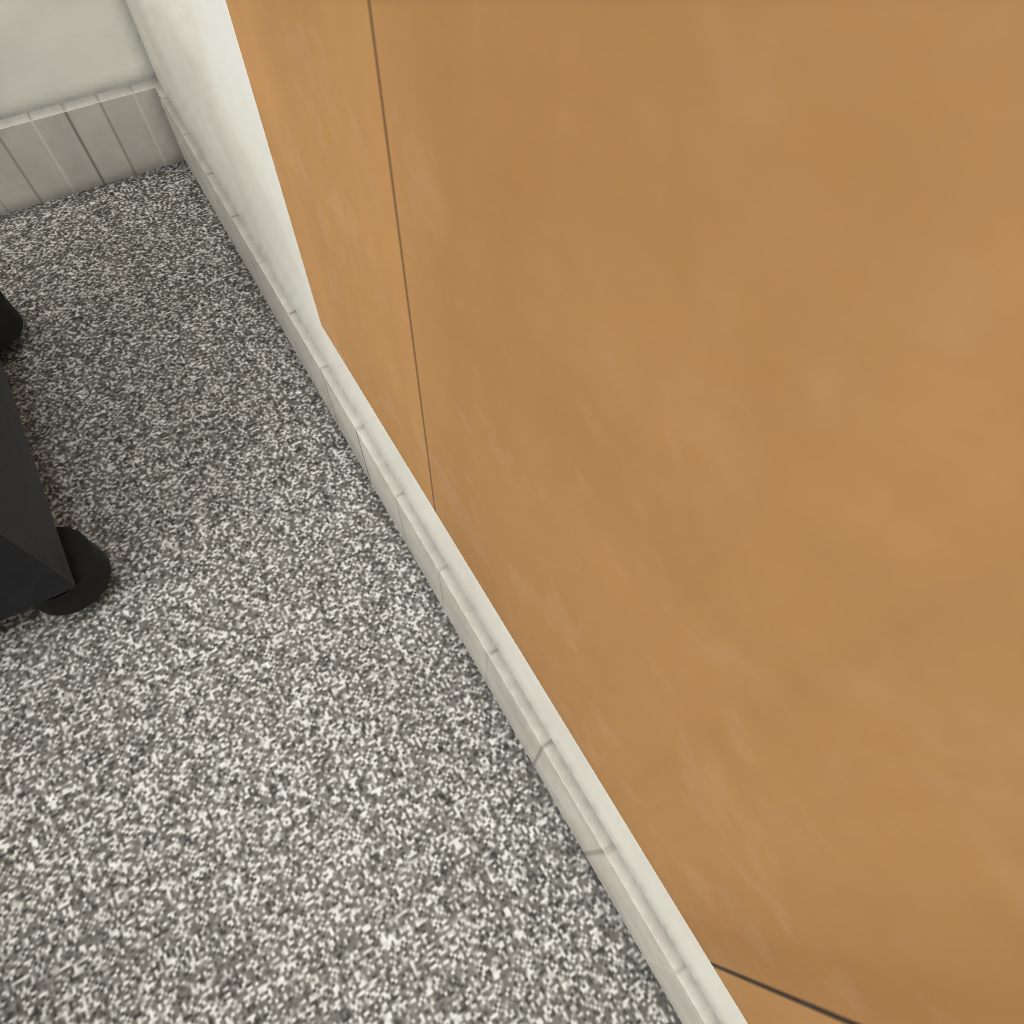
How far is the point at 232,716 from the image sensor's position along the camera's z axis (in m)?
1.32

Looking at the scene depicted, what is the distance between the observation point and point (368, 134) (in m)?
0.28

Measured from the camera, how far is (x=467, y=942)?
1166mm

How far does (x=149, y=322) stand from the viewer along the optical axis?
1.78 metres

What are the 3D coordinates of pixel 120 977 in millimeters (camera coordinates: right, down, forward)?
(-650, 773, 1123)

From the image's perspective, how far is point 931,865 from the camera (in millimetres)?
161

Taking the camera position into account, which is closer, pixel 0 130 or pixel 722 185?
pixel 722 185

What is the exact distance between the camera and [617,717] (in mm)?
342

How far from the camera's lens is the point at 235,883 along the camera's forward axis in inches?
46.95

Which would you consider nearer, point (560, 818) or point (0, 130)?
point (560, 818)

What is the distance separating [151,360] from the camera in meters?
1.72

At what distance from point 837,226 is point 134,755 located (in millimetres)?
1494

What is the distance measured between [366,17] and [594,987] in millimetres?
1347

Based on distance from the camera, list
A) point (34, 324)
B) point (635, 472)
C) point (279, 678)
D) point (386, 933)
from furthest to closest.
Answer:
point (34, 324) → point (279, 678) → point (386, 933) → point (635, 472)

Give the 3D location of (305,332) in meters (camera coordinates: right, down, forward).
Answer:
(-0.457, -0.397, 1.498)

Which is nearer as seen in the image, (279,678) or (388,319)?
(388,319)

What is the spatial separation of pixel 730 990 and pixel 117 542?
4.891ft

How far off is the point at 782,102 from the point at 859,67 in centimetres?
1.4

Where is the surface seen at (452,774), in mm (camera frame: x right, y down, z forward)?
(-114, 501, 1290)

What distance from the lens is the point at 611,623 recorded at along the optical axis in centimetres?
28.6

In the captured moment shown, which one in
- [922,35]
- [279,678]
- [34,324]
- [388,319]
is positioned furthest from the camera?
[34,324]

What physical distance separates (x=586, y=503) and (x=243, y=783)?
125.8 cm

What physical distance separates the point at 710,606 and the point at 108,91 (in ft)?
7.75
